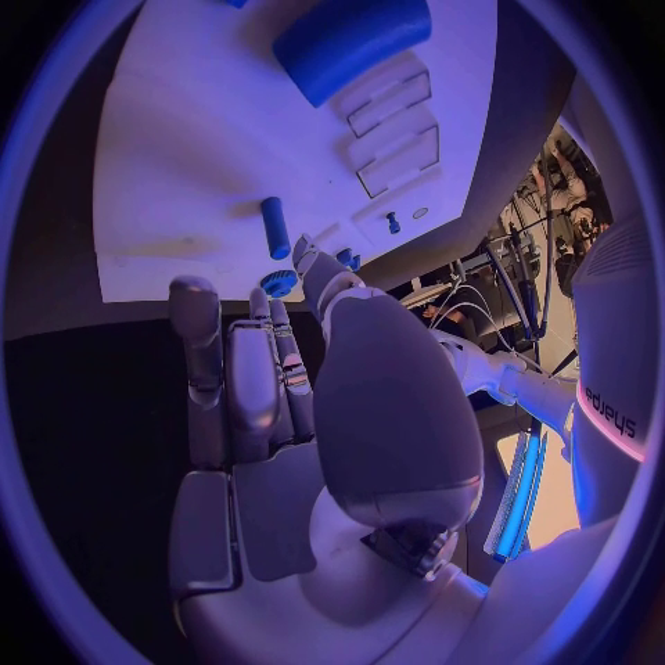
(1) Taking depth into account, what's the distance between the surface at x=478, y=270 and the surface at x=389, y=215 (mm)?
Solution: 1522
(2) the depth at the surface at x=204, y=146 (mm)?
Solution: 76
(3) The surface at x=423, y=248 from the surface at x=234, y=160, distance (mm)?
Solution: 414
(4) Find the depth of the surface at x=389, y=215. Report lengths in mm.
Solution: 205
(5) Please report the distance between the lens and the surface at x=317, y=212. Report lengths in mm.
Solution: 178
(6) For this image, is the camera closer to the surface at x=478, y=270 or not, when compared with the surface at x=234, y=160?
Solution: No.
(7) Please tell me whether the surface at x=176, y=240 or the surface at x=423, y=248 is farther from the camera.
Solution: surface at x=423, y=248
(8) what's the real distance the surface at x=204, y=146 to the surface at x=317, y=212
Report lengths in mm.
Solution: 121
